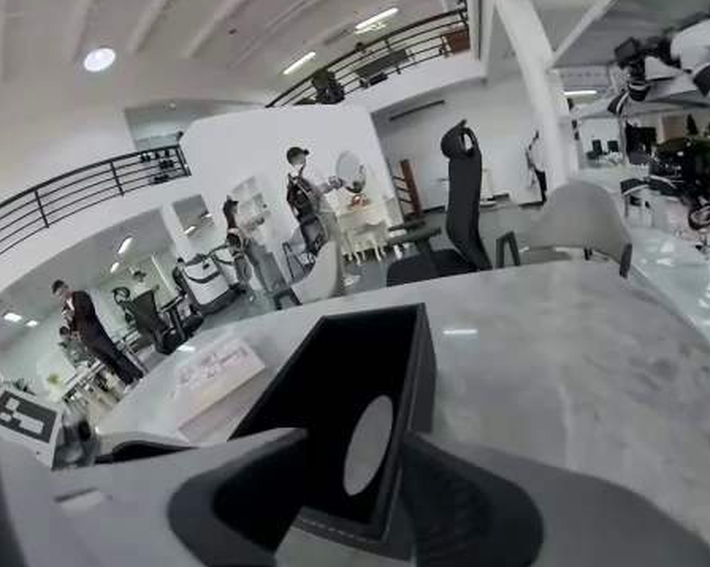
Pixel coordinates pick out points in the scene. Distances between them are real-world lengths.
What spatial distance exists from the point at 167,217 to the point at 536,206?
24.793ft

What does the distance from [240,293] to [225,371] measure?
15.309 feet

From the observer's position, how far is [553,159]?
5.289 feet

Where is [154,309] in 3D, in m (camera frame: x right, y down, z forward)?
(-2.517, 0.261, 2.456)

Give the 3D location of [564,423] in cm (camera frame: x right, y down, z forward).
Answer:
(19.1, 11.9, 14.9)

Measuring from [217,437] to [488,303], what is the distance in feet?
1.570

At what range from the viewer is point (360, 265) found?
3.686 meters

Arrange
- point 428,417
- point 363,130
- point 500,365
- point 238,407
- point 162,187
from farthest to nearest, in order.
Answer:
point 162,187, point 363,130, point 238,407, point 500,365, point 428,417

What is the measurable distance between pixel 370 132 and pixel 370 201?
97.6 centimetres

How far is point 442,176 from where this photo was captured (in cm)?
499.7

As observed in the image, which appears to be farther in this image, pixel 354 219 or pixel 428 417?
pixel 354 219

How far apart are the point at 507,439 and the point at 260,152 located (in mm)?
4557

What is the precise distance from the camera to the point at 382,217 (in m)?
3.159

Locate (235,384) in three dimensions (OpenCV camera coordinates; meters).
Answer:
(-0.180, 0.147, 0.312)

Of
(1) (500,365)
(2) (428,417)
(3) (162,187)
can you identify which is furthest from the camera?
(3) (162,187)

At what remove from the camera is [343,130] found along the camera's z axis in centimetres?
317.2

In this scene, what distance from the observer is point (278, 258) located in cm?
414.6

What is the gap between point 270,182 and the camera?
3861mm

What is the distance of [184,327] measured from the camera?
2.124 metres

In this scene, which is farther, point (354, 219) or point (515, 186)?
point (515, 186)

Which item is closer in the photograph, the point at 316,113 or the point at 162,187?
the point at 316,113

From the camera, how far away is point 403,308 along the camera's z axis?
0.248m

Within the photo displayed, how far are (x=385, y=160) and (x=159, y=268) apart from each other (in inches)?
239.42
